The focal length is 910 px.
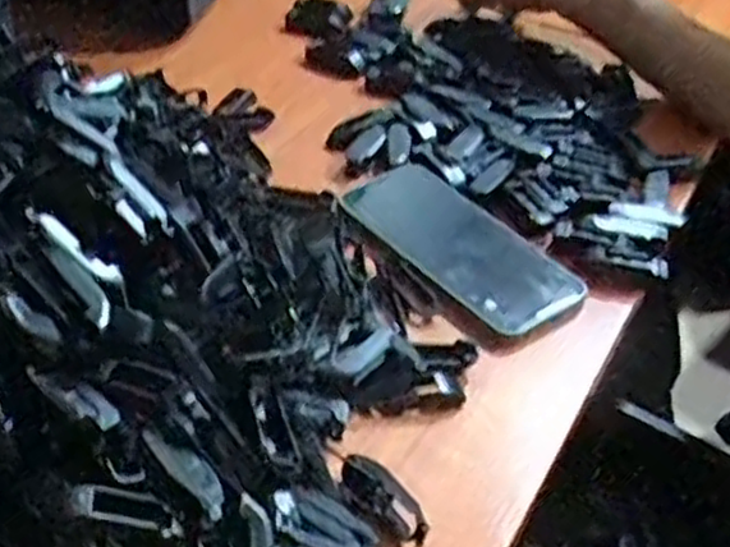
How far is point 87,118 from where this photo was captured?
1.602 feet

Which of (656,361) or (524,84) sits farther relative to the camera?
(656,361)

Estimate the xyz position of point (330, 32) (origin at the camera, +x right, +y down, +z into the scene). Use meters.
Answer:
(-0.031, -0.217, 0.817)

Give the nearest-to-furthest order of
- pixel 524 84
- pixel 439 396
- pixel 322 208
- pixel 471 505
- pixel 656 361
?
pixel 471 505, pixel 439 396, pixel 322 208, pixel 524 84, pixel 656 361

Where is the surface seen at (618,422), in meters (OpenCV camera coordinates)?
(0.243, 0.144, 0.887)

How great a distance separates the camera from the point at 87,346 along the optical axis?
1.306 ft

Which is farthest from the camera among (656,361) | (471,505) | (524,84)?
(656,361)

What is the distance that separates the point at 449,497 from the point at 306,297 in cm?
13.2

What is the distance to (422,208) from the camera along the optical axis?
0.61 meters

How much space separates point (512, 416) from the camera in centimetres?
49.1

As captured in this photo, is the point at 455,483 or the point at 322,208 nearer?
the point at 455,483

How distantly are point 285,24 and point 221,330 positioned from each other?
466 millimetres

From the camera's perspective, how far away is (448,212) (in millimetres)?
614

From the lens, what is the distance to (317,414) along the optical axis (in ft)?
1.50

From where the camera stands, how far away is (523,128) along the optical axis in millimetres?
699

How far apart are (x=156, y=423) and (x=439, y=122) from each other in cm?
38.6

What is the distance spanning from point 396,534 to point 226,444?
0.09 m

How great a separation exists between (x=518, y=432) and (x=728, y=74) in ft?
1.28

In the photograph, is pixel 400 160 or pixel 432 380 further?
pixel 400 160

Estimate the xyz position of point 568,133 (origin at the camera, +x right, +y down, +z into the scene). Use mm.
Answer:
(153, -106, 695)

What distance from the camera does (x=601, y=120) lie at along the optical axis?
2.376 feet

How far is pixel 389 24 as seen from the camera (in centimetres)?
81.5

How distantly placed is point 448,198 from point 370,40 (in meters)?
0.23
